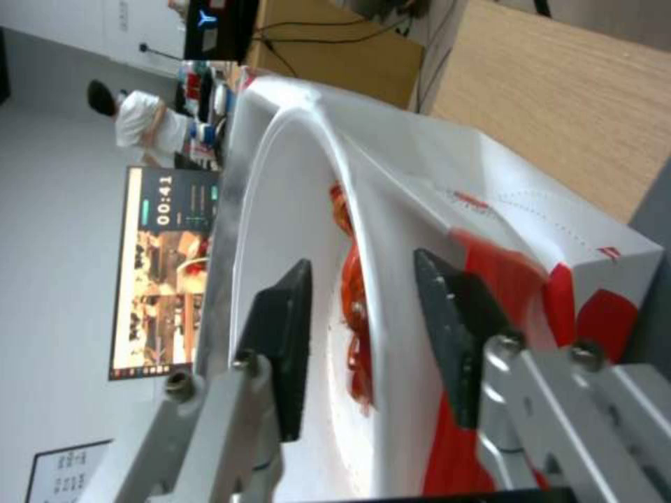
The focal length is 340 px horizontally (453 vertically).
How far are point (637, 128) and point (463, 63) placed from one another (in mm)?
219

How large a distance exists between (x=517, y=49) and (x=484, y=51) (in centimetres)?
4.7

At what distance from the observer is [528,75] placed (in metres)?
0.380

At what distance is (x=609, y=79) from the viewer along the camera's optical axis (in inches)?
12.29

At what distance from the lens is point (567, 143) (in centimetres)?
34.3

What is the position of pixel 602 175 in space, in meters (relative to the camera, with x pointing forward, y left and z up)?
(0.316, -0.250, 0.054)

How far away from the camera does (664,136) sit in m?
0.278

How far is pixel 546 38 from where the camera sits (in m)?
0.364

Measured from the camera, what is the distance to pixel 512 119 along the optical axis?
396 millimetres

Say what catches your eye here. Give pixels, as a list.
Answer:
- shrimp [354, 301]
- takeout bag [559, 230]
- container [293, 175]

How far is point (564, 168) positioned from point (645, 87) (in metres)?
0.077

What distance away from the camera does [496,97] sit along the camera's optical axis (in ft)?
1.358

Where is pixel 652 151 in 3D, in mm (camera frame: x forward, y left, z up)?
(284, -267, 63)

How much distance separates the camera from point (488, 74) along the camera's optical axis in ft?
1.390

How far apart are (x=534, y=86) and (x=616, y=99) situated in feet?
0.270
